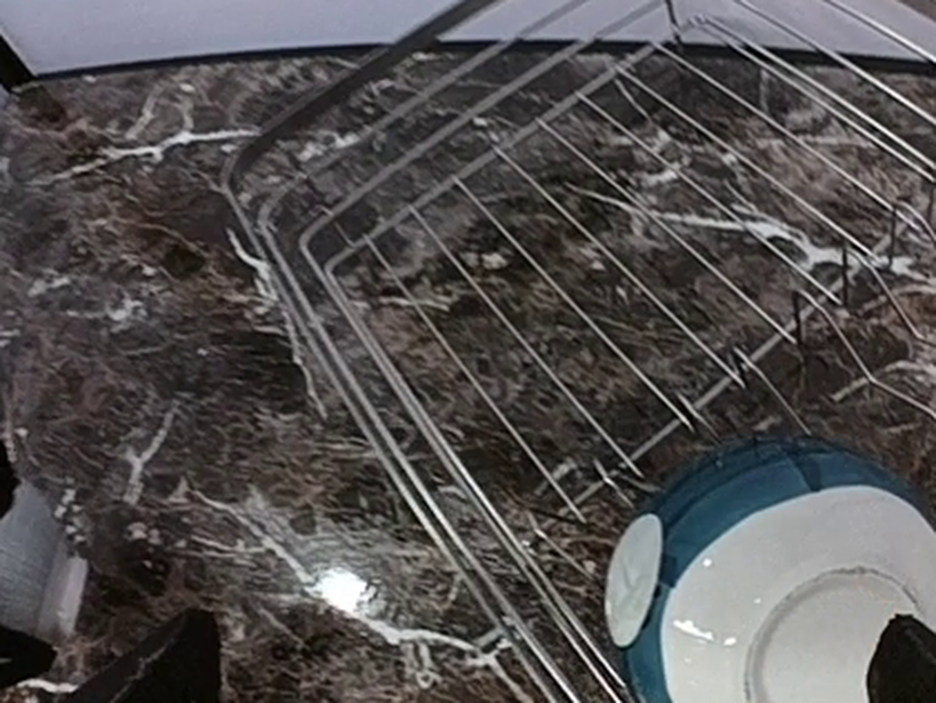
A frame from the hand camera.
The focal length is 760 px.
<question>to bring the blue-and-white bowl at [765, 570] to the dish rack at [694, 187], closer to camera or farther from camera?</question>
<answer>farther</answer>
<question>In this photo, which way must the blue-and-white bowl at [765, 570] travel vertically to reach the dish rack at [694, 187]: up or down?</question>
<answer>up</answer>
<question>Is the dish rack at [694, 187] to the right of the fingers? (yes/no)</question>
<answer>Yes</answer>
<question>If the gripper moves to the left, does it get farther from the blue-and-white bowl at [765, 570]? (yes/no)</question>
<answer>Yes</answer>
